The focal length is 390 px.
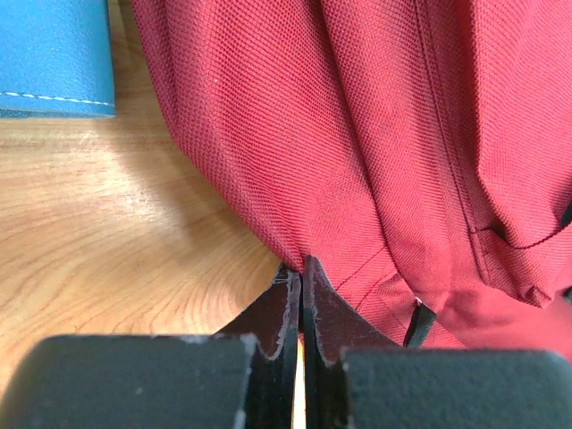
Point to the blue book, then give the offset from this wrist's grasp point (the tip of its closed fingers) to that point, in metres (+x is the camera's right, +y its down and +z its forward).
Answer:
(8, 45), offset (-0.068, -0.057, -0.060)

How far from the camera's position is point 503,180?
132mm

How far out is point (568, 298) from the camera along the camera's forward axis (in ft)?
0.813

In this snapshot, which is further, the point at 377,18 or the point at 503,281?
the point at 503,281

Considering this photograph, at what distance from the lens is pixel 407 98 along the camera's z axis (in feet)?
0.396

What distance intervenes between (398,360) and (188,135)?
91mm

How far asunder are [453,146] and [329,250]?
0.188ft

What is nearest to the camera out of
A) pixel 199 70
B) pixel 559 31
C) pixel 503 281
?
pixel 199 70

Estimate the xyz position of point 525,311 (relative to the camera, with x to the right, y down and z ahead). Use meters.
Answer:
(0.148, 0.060, 0.230)

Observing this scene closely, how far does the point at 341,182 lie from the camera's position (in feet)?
0.451

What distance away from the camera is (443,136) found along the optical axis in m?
0.128

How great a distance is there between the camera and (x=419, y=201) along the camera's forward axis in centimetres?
14.3

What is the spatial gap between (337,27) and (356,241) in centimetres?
8.0

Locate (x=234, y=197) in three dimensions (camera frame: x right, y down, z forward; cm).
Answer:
(-1.5, -0.5, 11.7)

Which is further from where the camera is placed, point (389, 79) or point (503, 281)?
point (503, 281)

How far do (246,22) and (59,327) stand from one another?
104 millimetres

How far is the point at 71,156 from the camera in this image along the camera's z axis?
4.55 inches

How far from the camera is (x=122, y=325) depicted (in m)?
0.131
